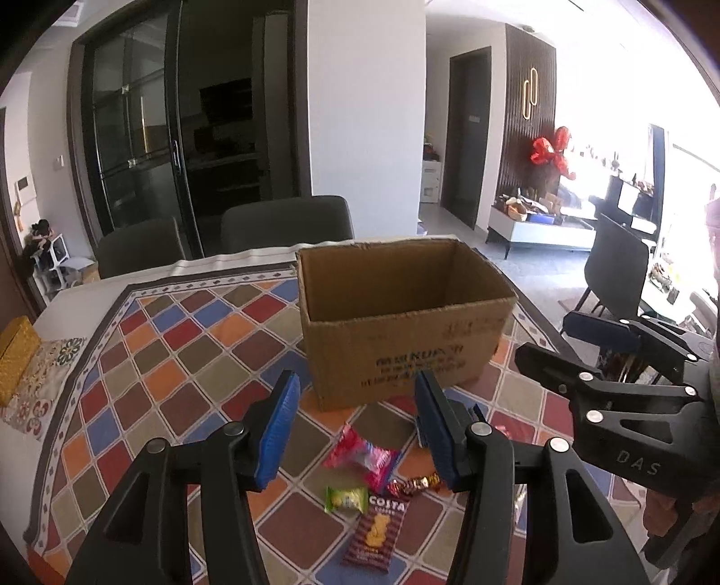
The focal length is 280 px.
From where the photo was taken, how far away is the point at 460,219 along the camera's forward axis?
3045 millimetres

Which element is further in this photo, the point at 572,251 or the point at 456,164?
the point at 456,164

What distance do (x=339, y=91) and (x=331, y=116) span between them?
5.56 inches

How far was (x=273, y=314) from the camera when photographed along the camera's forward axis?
0.482m

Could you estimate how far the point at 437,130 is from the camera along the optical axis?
301.7 cm

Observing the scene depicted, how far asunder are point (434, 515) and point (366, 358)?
0.186 metres

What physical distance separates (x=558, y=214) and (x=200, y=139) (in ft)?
13.481

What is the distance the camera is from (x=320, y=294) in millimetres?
384

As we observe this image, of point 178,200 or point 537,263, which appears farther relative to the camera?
point 537,263

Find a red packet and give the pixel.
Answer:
(502,431)

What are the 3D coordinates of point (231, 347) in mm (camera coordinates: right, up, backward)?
(-201, -66, -413)

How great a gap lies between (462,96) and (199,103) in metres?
3.204

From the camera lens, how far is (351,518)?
0.220m

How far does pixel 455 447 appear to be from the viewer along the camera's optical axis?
0.071 m

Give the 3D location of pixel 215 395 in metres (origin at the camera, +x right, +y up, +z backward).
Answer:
(-0.196, -0.124, -0.337)

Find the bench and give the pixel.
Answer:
(68, 297)

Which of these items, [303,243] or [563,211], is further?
[563,211]

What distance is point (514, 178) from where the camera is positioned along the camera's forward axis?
212.8 centimetres

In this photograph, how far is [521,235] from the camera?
2060mm
